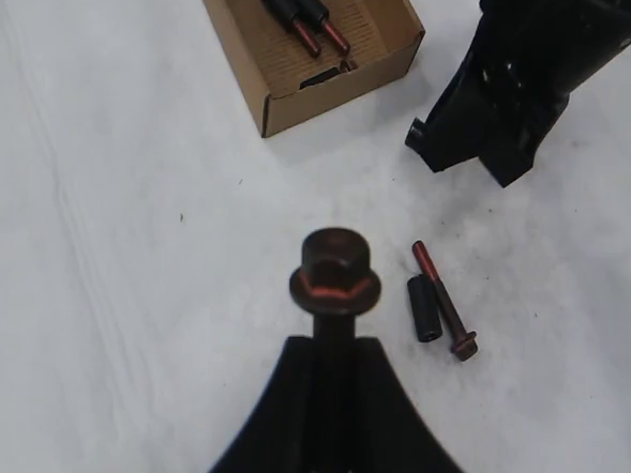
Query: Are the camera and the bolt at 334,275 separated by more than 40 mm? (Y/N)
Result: Y.
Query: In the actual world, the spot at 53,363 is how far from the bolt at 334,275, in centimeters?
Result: Roughly 27.0 cm.
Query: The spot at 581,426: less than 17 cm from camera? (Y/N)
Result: N.
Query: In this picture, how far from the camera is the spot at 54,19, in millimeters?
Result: Roughly 414 mm.
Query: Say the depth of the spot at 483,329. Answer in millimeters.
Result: Roughly 362 mm.
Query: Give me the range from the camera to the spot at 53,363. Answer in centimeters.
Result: Roughly 31.2 cm.
